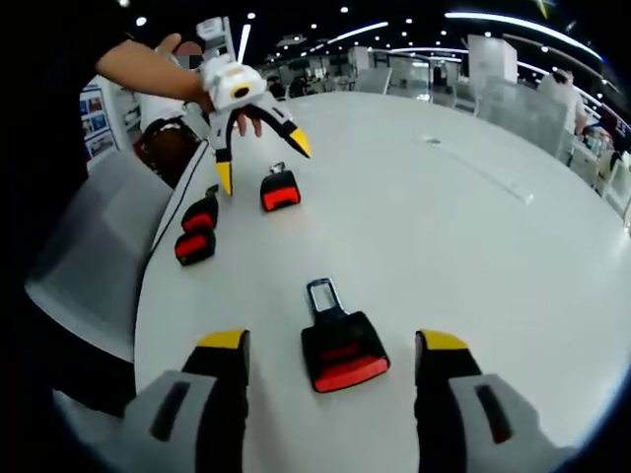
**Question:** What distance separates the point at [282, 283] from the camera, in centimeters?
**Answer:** ~18.9 centimeters.

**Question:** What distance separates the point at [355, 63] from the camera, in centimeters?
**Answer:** ~425.1 centimeters.

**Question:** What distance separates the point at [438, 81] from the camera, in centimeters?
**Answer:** ~371.5 centimeters.

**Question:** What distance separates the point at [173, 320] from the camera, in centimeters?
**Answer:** ~16.9 centimeters.

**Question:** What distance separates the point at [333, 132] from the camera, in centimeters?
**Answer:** ~50.0 centimeters.

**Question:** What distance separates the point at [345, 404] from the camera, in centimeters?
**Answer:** ~10.9 centimeters.

